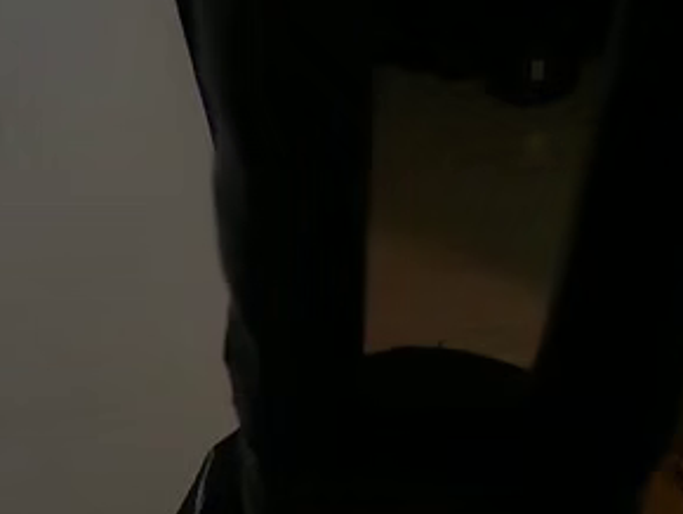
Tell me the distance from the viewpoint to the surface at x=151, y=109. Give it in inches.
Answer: roughly 21.7 inches
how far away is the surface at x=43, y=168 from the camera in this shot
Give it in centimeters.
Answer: roughly 57.2 centimeters
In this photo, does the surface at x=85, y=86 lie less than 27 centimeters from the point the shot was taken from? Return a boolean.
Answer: false
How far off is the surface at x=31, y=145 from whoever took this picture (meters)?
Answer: roughly 0.562 meters
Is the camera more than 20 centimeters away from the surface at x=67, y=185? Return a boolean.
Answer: true
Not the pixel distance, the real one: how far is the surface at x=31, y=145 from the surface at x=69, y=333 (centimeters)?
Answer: roughly 14.7 centimeters
